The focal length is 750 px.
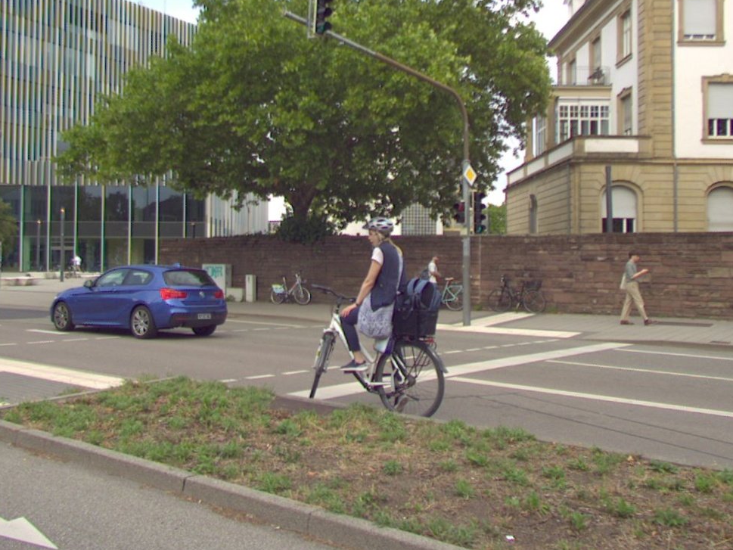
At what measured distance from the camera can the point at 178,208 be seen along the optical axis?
67.2 meters

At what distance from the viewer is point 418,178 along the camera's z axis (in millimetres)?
26950

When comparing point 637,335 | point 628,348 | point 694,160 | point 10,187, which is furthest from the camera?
point 10,187

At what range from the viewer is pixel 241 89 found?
2091 centimetres

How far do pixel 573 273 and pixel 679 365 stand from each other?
10.1 meters

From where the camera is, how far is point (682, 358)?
44.1ft

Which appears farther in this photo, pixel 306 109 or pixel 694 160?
pixel 694 160

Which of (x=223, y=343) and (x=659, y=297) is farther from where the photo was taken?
(x=659, y=297)

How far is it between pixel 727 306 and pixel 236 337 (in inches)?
513

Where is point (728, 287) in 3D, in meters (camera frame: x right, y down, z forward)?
(9.27, 0.27, 20.23)

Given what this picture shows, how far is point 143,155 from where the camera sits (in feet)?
73.7

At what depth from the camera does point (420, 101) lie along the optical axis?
19.3m

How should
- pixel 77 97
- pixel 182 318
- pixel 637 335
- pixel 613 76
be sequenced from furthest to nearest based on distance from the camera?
pixel 77 97 > pixel 613 76 > pixel 637 335 > pixel 182 318

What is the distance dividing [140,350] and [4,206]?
41.3 metres

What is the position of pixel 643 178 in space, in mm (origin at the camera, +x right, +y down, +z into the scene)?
(12303, -4221, 34513)

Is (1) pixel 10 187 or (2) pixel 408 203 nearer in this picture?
(2) pixel 408 203

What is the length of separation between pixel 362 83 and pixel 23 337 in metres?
11.2

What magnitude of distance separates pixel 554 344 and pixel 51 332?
10544 millimetres

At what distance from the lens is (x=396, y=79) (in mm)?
19502

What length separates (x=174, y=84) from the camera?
21.6 m

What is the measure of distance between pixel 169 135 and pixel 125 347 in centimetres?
1285

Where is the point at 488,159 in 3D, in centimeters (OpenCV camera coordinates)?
(467, -436, 2946)

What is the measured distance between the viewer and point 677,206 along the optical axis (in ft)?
113
